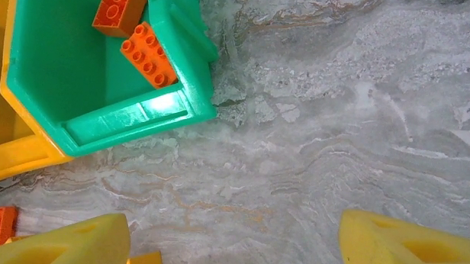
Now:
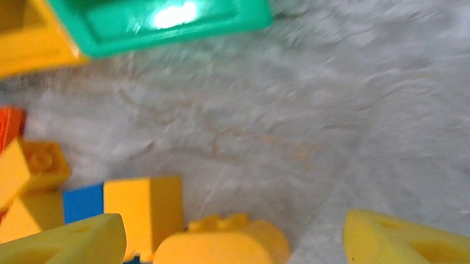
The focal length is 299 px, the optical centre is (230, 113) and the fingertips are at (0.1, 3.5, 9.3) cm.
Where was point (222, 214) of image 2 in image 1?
out of view
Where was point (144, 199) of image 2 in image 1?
out of view
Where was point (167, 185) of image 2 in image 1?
[149, 262]
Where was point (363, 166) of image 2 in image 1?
[307, 222]
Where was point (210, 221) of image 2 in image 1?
out of view
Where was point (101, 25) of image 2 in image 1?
[81, 131]
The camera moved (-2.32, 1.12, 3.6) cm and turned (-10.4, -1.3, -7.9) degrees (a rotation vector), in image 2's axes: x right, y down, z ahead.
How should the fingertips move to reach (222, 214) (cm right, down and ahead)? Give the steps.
Same point in image 1: out of view, so can't triangulate
Depth ≈ 17.1 cm
Right of the camera = (x - centre x) · depth / focal length = (222 - 230) · 17.1 / 299 = -0.5 cm
Down from the camera = (y - centre y) · depth / focal length = (214 - 113) · 17.1 / 299 = 5.8 cm
From the fingertips = (right, down, depth) - fingertips = (-0.5, 5.8, 17.1) - (0.1, 3.5, 9.3) = (-0.6, 2.3, 7.8) cm
Between the fingers? no
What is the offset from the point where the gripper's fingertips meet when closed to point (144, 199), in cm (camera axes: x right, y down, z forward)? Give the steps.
Same point in image 1: out of view, so can't triangulate
Depth ≈ 15.6 cm
Right of the camera = (x - centre x) · depth / focal length = (144 - 230) · 15.6 / 299 = -4.5 cm
Down from the camera = (y - centre y) · depth / focal length = (199 - 113) · 15.6 / 299 = 4.5 cm
From the fingertips = (right, down, depth) - fingertips = (-4.5, 4.5, 15.6) - (0.1, 3.5, 9.3) = (-4.6, 1.0, 6.3) cm
Between the fingers? no
